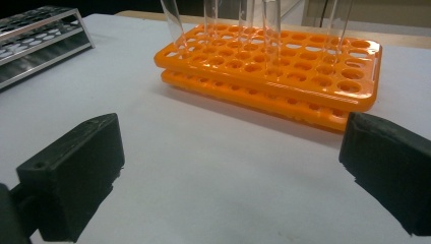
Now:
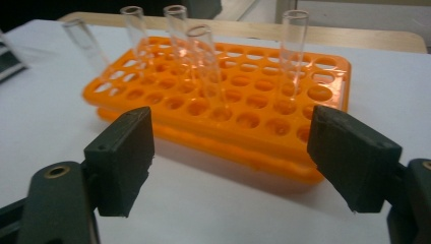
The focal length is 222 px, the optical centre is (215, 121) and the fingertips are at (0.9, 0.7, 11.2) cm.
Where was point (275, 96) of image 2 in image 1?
[318, 63]
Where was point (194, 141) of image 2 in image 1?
[246, 98]
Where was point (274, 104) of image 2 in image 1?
[318, 68]
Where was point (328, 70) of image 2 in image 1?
[363, 49]
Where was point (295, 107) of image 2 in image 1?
[335, 70]
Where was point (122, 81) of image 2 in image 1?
[188, 50]
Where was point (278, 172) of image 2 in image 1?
[317, 121]
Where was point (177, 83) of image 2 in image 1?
[235, 53]
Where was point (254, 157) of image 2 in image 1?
[297, 109]
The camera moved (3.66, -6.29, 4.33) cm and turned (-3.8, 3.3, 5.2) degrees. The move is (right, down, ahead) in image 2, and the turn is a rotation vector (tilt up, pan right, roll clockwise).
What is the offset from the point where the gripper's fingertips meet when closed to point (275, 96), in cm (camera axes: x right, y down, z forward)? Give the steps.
In image 1: (318, 63)
Lens distortion: small
Corrected for the turn = (318, 63) rotated by (3.8, -3.3, -5.2) degrees = (299, 40)
Shift in y = 40 - 96 = -56 px
Pixels from centre = 40 - 121 = -81 px
Depth = (focal length * move down - pixels from centre * move ahead) / shift = (222 * (-6.29) - (-81) * 4.33) / (-56) = (-1396.38 - (-350.73)) / (-56) = -1045.65 / (-56) = 18.7 cm
Right of the camera = (x - centre x) * depth / focal length = (275 - 215) * 18.7 / 222 = 5.1 cm
Down from the camera = (y - centre y) * depth / focal length = (96 - 121) * 18.7 / 222 = -2.1 cm
From the fingertips = (right, down, depth) - fingertips = (5.1, -2.1, 18.7) - (0.9, 0.7, 11.2) = (4.2, -2.8, 7.5) cm
Between the fingers? no
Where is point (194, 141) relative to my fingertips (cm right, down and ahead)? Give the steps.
In image 1: (246, 98)
Lens distortion: small
Corrected for the turn = (246, 98) rotated by (3.8, -3.3, -5.2) degrees = (230, 81)
Shift in y = 81 - 141 = -60 px
Pixels from centre = 81 - 121 = -40 px
Depth = (focal length * move down - pixels from centre * move ahead) / shift = (222 * (-6.29) - (-40) * 4.33) / (-60) = (-1396.38 - (-173.2)) / (-60) = -1223.18 / (-60) = 20.4 cm
Right of the camera = (x - centre x) * depth / focal length = (194 - 215) * 20.4 / 222 = -1.9 cm
Down from the camera = (y - centre y) * depth / focal length = (141 - 121) * 20.4 / 222 = 1.8 cm
From the fingertips = (right, down, depth) - fingertips = (-1.9, 1.8, 20.4) - (0.9, 0.7, 11.2) = (-2.8, 1.1, 9.2) cm
Between the fingers? no
